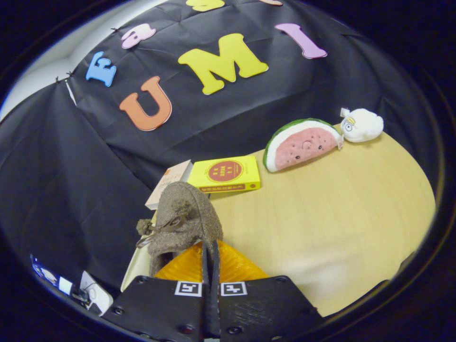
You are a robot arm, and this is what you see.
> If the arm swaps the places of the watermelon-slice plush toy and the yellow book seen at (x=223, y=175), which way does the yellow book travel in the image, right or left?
right
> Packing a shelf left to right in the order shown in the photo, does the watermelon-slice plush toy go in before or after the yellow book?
after
